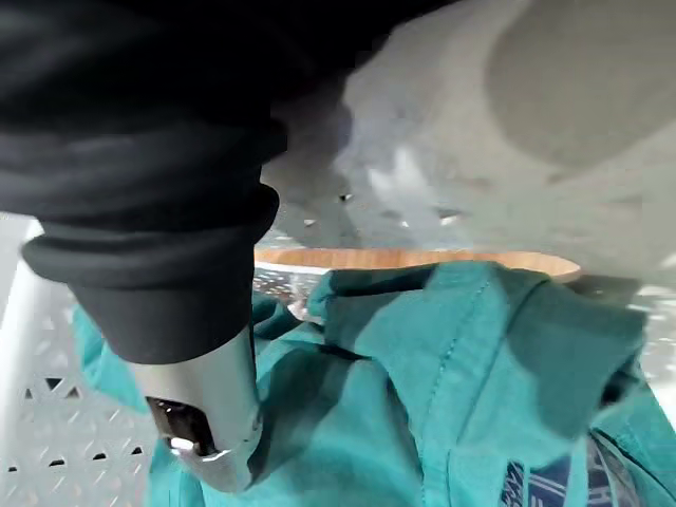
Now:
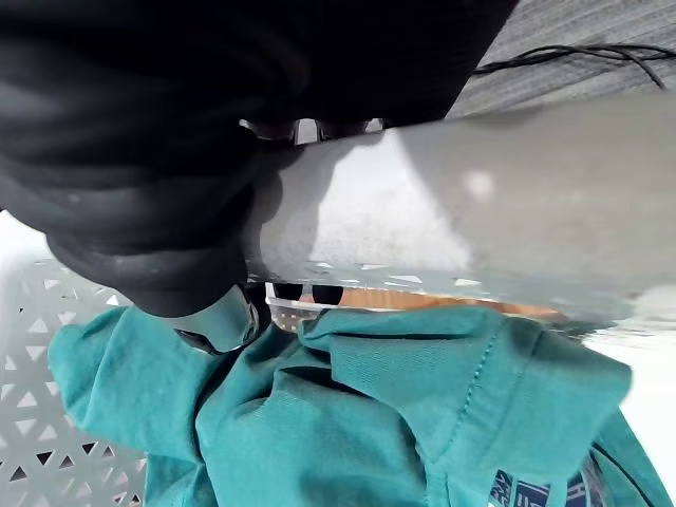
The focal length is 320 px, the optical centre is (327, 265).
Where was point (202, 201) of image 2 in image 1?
on the gripper
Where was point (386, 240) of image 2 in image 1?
moved
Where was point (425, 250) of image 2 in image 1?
moved
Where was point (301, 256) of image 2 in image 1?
moved
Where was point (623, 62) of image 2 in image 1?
out of view
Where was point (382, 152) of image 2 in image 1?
moved
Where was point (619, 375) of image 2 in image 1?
moved
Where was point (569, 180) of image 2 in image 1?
out of view
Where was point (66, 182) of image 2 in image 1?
on the gripper
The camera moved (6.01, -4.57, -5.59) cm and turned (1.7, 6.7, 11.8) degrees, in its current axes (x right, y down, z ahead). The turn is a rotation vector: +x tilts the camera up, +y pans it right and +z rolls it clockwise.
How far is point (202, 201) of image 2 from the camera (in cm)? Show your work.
Match in image 1: it moves with the camera, so can't triangulate
Depth by eye ≈ 5.0 cm
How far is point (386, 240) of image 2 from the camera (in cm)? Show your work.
Match in image 1: it moved, so can't triangulate
Depth by eye ≈ 6.4 cm
